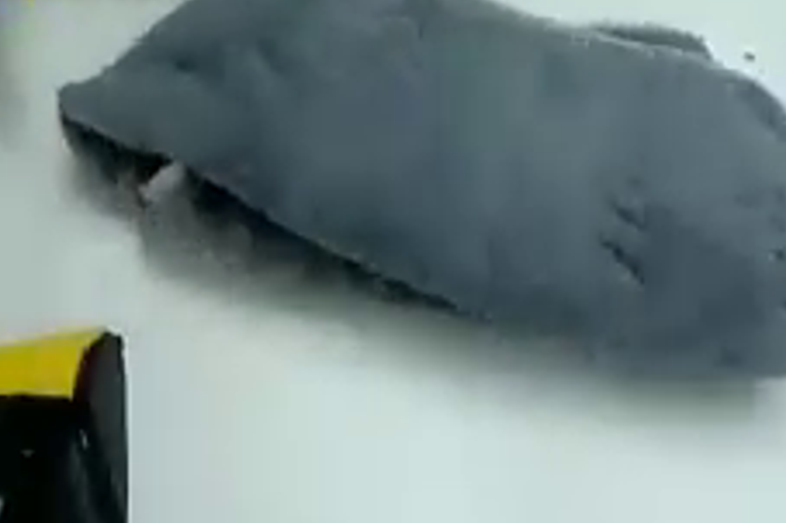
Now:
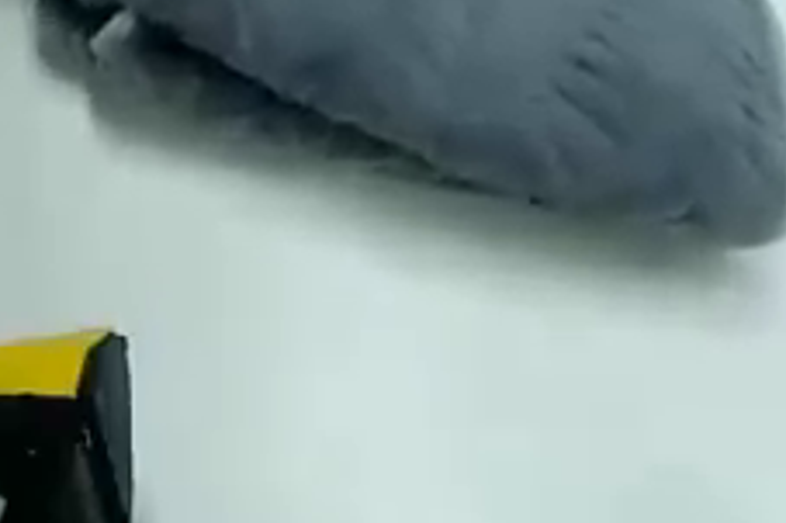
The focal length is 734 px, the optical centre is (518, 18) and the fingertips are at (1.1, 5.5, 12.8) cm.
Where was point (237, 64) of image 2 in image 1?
[280, 217]
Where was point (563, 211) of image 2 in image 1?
[599, 360]
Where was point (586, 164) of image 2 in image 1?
[621, 312]
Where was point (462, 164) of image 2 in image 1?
[499, 312]
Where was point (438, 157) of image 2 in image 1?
[476, 307]
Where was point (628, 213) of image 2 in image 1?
[663, 360]
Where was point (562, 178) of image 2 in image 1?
[597, 326]
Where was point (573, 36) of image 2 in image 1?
[605, 178]
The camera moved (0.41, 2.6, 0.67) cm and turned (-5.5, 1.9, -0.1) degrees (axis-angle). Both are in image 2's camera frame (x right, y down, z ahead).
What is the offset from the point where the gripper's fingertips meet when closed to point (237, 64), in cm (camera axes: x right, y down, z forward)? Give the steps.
In image 1: (280, 217)
Lens distortion: too large to triangulate
Depth by eye ~ 21.1 cm
Right of the camera ~ -8.6 cm
Down from the camera ~ 1.4 cm
Offset = (right, down, depth) - fingertips = (-8.6, 1.4, 21.1) - (1.1, 5.5, 12.8) = (-9.7, -4.1, 8.3) cm
If I closed now, would that point be between the fingertips? no
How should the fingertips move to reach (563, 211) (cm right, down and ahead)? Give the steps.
In image 1: (599, 360)
Lens distortion: too large to triangulate
Depth by eye ~ 21.1 cm
Right of the camera ~ 1.3 cm
Down from the camera ~ 5.7 cm
Offset = (right, down, depth) - fingertips = (1.3, 5.7, 21.1) - (1.1, 5.5, 12.8) = (0.2, 0.2, 8.3) cm
If I closed now, would that point be between the fingertips? no
